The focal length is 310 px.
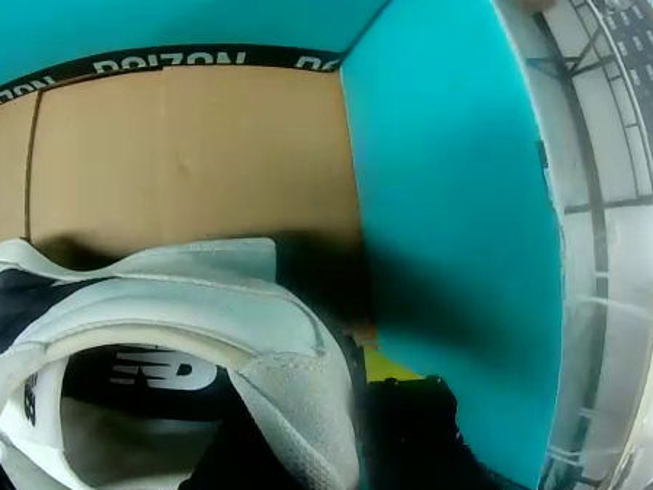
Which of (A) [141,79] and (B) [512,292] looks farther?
(A) [141,79]

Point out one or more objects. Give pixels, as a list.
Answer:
- sneaker (135, 349)

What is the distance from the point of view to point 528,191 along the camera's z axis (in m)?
0.09

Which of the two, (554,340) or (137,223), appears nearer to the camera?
(554,340)

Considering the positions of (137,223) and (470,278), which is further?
(137,223)

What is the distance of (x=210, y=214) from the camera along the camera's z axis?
0.19 meters

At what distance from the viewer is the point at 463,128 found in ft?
0.37

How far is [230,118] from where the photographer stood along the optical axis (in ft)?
0.63

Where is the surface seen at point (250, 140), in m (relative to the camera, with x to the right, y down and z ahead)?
(-0.052, -0.071, 0.198)

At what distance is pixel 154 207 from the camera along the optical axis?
0.579 ft

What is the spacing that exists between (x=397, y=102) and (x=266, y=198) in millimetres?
103

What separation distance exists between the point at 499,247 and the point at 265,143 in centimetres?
16.1

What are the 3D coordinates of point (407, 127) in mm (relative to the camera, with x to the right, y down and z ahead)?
(43, -63, 151)

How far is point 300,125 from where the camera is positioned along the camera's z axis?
209 mm

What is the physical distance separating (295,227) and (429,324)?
4.21 inches

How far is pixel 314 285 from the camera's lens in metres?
0.21

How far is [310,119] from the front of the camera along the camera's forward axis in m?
0.21

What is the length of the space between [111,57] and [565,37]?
9.711ft
